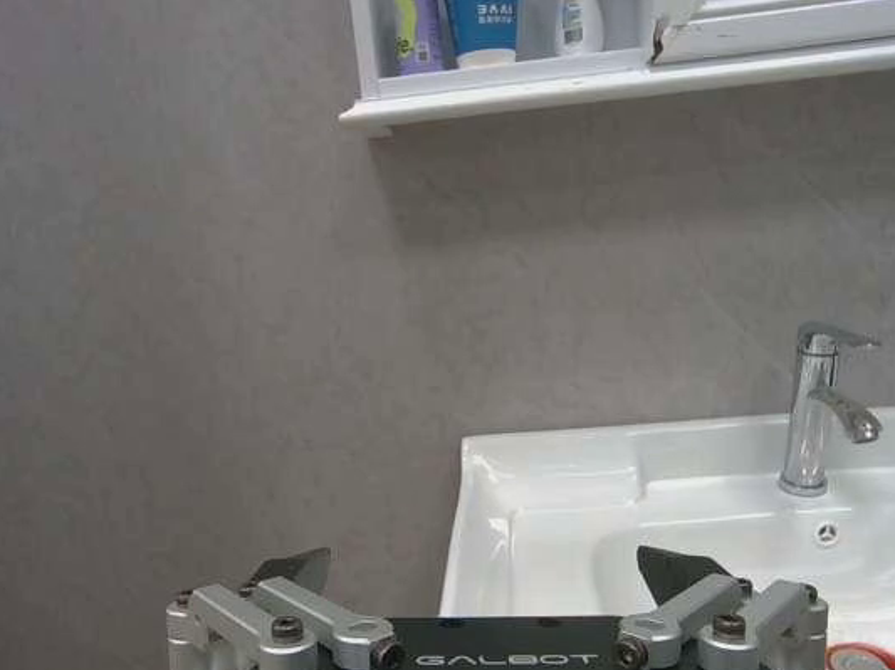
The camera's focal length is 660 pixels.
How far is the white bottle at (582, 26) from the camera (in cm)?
64.5
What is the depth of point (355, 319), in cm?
81.9
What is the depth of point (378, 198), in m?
0.773
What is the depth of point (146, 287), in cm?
82.9
